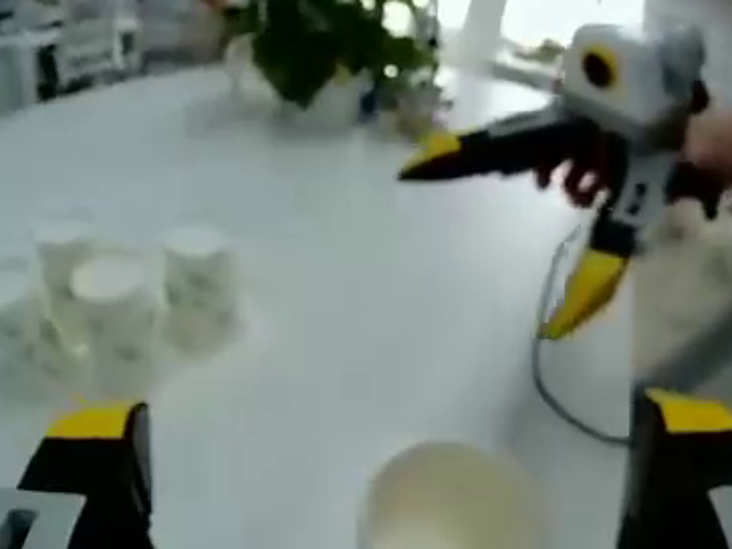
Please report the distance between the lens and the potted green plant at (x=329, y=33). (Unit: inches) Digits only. 24.2
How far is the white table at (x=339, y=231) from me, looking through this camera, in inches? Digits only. 18.8
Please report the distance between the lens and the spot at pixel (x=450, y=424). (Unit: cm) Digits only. 28.8
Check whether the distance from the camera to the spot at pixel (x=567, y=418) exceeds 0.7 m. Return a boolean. false
